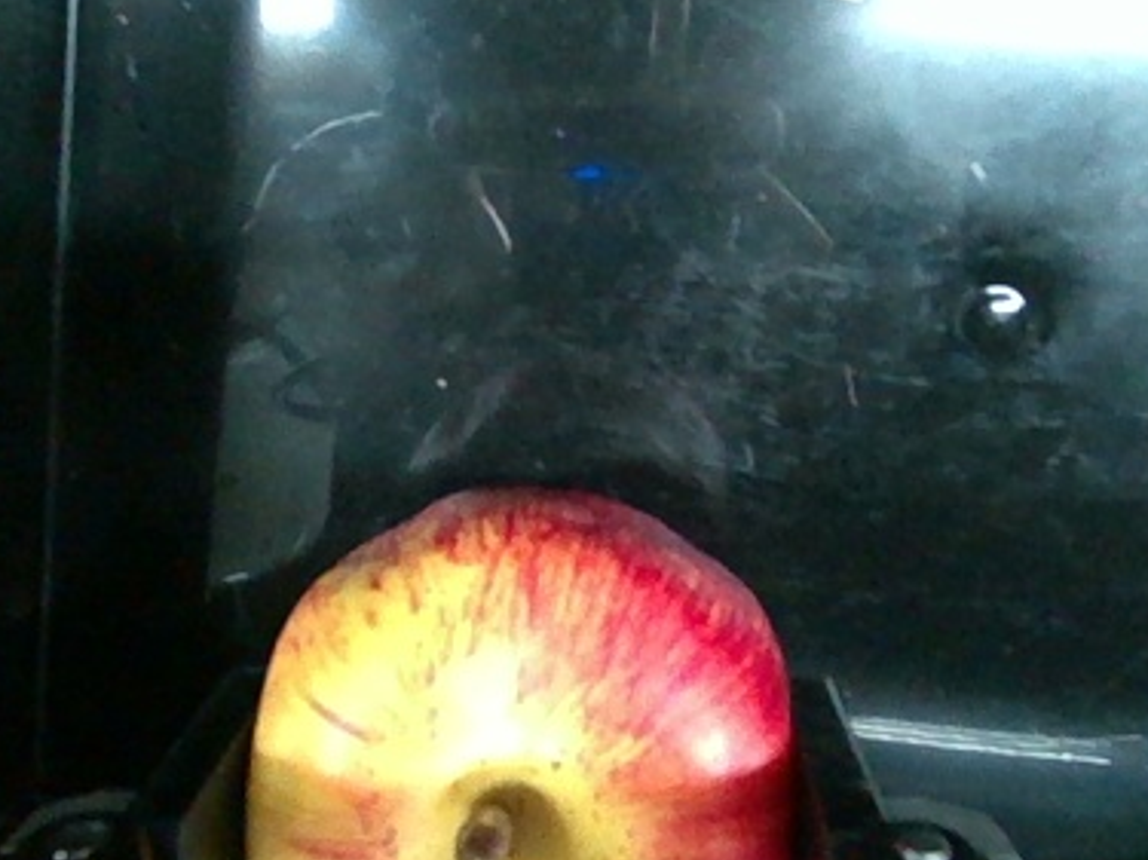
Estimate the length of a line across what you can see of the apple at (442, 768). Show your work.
Physical size: about 6.1 cm
Edges: (252, 768), (794, 768)
Apparent size = 794 - 252 = 542 px
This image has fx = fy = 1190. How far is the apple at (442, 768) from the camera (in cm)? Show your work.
Depth = focal length * physical size / apparent size = 1190 * 6.1 / 542 = 13.4 cm
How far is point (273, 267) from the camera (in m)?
0.188
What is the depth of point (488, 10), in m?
0.181
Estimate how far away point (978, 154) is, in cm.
18.2
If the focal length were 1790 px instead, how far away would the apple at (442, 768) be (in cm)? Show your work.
Depth = focal length * physical size / apparent size = 1790 * 6.1 / 542 = 20.1 cm
